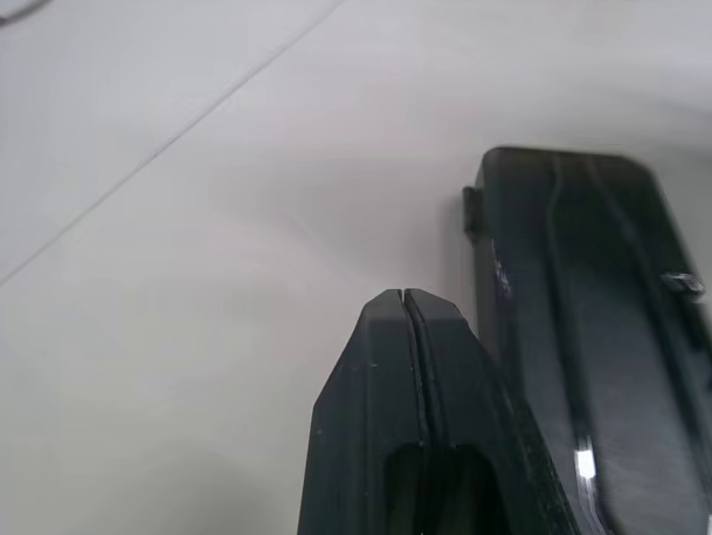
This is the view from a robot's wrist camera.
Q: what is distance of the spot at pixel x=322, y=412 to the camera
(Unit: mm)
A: About 65 mm.
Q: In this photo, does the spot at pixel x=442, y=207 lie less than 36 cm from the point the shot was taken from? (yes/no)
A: Yes
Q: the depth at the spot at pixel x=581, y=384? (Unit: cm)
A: That's 15.2 cm.
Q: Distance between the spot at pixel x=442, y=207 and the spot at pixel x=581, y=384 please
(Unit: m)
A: They're about 0.109 m apart.
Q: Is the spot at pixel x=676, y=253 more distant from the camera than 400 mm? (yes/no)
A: No
